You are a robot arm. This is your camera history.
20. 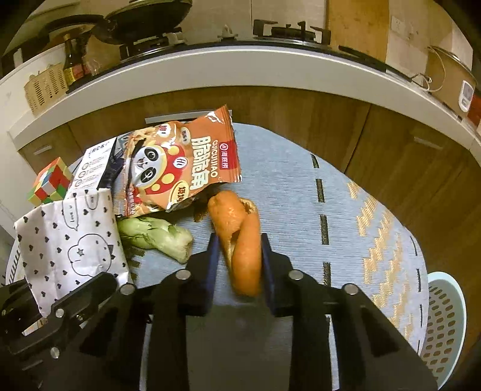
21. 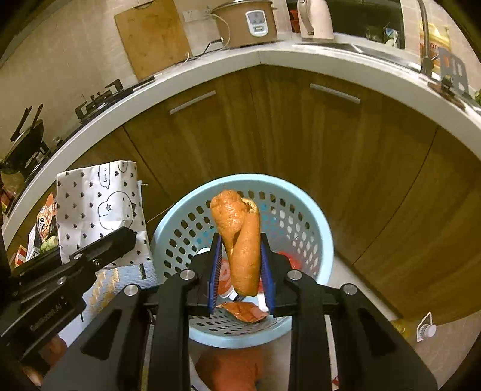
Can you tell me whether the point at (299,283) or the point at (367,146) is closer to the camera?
The nearer one is the point at (299,283).
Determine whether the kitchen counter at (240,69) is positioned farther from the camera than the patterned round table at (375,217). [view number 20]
Yes.
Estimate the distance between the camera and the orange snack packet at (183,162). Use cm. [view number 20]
I'd say 14.4 centimetres.
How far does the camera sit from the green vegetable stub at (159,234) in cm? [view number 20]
I'd estimate 12.3 centimetres.
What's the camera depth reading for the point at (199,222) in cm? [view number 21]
It's roughly 35.3 centimetres from the lens.
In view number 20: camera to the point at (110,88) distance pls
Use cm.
19.9 centimetres, roughly.
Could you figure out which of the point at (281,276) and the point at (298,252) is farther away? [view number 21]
Looks like the point at (298,252).
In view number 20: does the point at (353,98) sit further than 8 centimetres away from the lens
Yes.
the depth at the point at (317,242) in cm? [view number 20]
Estimated at 13.0 centimetres.
